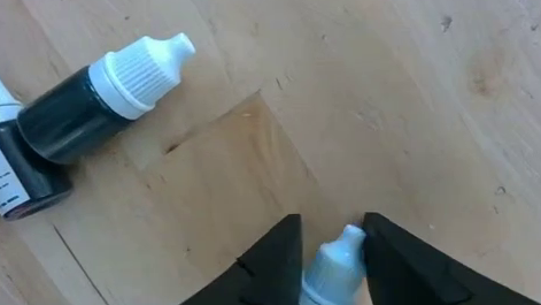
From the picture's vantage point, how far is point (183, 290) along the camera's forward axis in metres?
0.116

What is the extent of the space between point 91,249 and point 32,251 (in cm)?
2.0

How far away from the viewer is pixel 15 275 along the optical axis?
4.96 inches

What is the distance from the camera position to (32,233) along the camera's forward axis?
12.3 centimetres

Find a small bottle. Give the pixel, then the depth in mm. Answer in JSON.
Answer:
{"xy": [327, 287], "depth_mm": 94}

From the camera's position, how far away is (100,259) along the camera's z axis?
0.395 feet

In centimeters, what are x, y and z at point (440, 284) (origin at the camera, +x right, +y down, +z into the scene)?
(2.9, 2.3, 6.1)

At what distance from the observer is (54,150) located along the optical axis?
10.4 centimetres

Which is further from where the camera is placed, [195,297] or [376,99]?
[376,99]

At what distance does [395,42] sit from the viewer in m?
0.099

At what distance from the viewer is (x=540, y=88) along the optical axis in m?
0.093

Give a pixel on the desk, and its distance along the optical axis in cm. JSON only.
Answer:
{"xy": [491, 91], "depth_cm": 9.6}

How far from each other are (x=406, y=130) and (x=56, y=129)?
9.2cm

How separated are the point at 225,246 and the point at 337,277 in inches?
1.42

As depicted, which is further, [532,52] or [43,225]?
[43,225]

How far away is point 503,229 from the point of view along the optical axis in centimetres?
9.8

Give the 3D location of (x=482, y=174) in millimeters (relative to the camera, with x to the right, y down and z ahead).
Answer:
(59, 6, 98)
